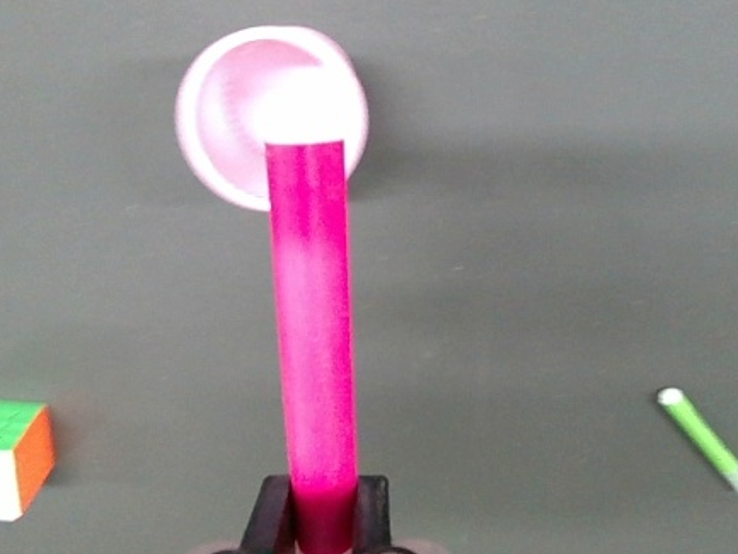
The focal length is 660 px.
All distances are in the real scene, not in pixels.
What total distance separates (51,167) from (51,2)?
10.1 centimetres

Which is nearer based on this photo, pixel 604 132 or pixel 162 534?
pixel 604 132

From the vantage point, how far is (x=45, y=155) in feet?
1.407

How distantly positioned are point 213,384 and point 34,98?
0.230 metres

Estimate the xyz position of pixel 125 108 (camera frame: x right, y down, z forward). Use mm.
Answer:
(-154, -107, 418)

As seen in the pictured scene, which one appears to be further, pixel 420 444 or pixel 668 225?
pixel 420 444

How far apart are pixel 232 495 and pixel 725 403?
1.320 ft

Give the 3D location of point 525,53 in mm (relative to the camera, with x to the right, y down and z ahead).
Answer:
(97, -139, 412)

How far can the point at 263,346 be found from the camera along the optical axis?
48.7cm

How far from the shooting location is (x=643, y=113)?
1.405ft

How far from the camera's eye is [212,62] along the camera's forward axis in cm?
31.7

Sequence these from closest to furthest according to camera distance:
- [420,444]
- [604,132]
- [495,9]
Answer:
[495,9], [604,132], [420,444]

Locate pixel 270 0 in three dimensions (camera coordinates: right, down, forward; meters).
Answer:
(-0.059, -0.165, 0.397)

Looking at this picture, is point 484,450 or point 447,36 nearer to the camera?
point 447,36

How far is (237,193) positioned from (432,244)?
16.2 centimetres

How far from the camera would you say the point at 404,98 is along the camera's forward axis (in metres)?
0.421

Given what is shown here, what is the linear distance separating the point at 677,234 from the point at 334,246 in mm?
398

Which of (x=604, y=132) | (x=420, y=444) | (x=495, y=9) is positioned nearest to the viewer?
(x=495, y=9)

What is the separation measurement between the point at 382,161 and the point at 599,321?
20.0 centimetres

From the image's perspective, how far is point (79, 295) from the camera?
18.41 inches

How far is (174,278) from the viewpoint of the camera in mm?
464

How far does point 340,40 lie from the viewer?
1.334 ft

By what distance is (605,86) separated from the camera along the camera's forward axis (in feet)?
1.381
